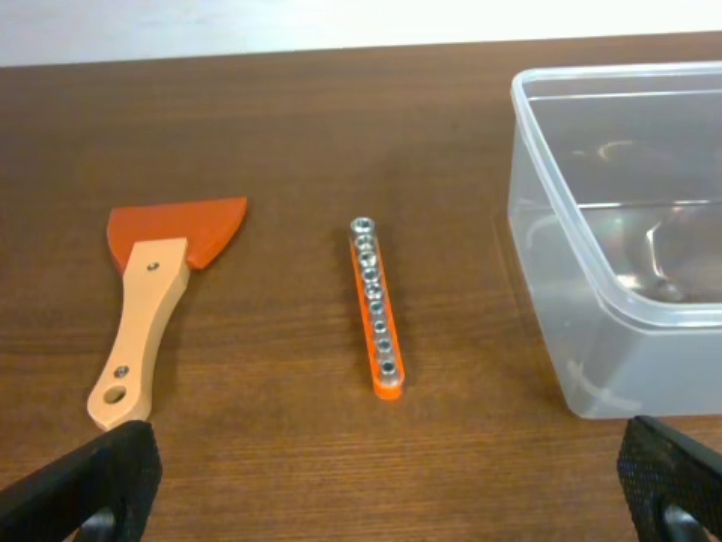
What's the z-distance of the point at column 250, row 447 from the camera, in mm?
238 mm
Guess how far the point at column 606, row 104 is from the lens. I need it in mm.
292 mm
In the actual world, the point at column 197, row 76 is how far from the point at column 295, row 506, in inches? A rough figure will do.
18 in
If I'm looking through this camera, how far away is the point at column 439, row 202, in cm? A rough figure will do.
36 cm
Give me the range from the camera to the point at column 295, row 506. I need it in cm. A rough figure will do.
22 cm
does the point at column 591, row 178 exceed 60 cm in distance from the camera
no
